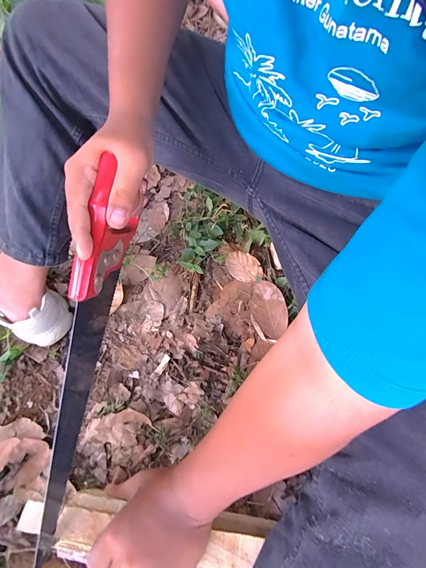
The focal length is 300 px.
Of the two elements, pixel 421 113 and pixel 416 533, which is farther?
pixel 416 533

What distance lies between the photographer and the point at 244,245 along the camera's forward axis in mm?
635

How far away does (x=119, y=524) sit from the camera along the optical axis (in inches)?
12.41

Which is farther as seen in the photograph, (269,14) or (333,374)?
(269,14)

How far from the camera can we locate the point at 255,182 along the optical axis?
1.253 ft

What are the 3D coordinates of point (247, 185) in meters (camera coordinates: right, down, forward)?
(0.046, -0.131, 0.395)

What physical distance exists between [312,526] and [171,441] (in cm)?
24.3

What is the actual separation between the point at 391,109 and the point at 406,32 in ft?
0.181

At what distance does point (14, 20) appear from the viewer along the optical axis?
14.92 inches

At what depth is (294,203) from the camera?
35.0 centimetres

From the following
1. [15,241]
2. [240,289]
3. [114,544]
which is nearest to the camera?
[114,544]

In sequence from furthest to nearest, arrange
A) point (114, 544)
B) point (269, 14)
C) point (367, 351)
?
point (114, 544)
point (269, 14)
point (367, 351)

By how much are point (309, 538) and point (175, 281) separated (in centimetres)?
43.4

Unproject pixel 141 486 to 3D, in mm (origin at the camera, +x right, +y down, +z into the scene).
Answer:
(-80, 228, 347)

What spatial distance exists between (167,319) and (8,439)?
1.016ft

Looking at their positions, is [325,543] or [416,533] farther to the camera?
[325,543]

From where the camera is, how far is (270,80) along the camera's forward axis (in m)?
0.235

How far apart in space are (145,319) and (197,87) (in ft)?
1.284

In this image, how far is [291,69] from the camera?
0.221 meters

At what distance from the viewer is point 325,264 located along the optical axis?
323mm

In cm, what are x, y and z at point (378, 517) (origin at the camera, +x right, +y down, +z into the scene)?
(13.0, 18.2, 24.4)

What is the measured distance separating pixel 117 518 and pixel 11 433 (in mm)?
279

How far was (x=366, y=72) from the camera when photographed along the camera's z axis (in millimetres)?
191
